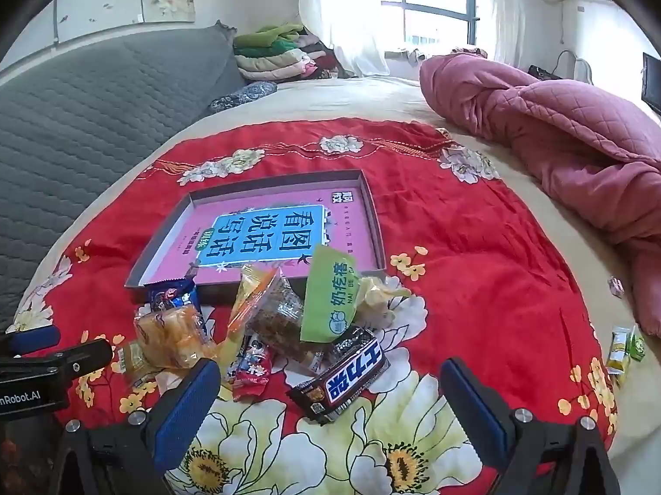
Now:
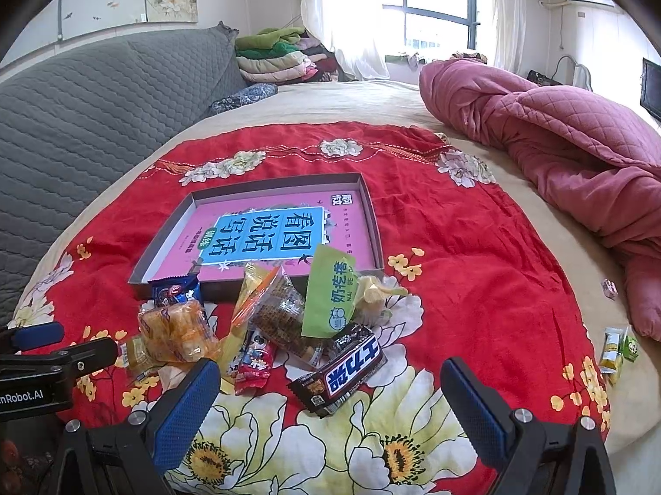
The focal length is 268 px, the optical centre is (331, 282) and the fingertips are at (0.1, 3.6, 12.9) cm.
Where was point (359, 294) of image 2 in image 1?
[360, 296]
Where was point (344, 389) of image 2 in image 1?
[345, 396]
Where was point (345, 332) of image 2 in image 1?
[346, 335]
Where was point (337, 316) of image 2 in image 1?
[337, 319]
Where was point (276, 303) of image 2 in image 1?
[274, 306]
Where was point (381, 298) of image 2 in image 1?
[384, 299]
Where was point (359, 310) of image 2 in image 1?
[360, 313]
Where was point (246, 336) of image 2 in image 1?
[243, 341]
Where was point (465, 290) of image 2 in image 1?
[471, 290]
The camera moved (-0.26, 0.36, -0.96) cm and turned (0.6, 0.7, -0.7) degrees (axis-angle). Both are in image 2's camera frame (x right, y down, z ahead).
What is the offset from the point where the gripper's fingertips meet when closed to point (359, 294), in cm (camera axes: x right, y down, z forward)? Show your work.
Match in image 1: (360, 296)
Lens distortion: small
Without the rotation = (360, 296) rotated by (-0.6, -0.7, 0.7) degrees = (357, 299)
Disparity in y = 299 - 294 = 5 px, too small to triangulate
Estimated depth ≈ 22.5 cm
Right of the camera = (x - centre x) * depth / focal length = (359 - 331) * 22.5 / 268 = 2.4 cm
Down from the camera = (y - centre y) * depth / focal length = (294 - 282) * 22.5 / 268 = 1.0 cm
Offset = (right, down, depth) - fingertips = (2.4, 1.0, 22.5) - (0.1, 3.6, 12.9) = (2.3, -2.6, 9.6) cm
If I closed now, would that point be between the fingertips? no
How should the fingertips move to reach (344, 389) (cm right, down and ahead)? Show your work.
Match in image 1: (345, 396)
Lens distortion: too large to triangulate
Estimated depth ≈ 18.5 cm
Right of the camera ≈ 0.9 cm
Down from the camera ≈ 7.8 cm
Offset = (right, down, depth) - fingertips = (0.9, 7.8, 18.5) - (0.1, 3.6, 12.9) = (0.8, 4.2, 5.6) cm
If I closed now, would that point be between the fingertips? no
